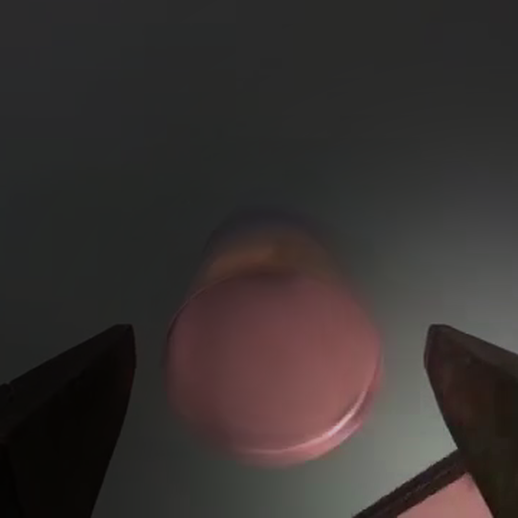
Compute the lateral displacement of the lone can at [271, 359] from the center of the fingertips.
0.2 centimetres left
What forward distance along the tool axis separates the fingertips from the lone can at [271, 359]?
1.3 centimetres
